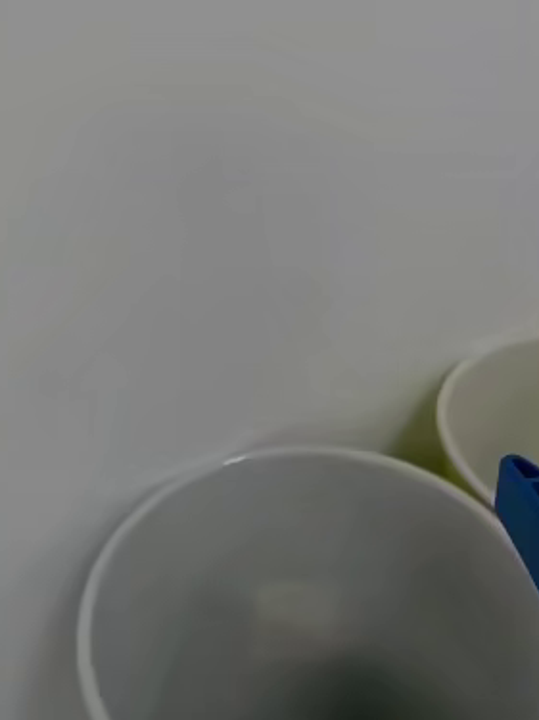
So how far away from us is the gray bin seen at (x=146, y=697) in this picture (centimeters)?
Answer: Estimated at 42.0 centimeters.
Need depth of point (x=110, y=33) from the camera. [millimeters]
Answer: 294 millimeters or so.
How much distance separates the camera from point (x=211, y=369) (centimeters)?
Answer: That's 39.7 centimeters.
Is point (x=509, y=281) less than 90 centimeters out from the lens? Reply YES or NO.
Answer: YES
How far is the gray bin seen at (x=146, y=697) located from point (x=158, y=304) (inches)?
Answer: About 8.4 inches apart.
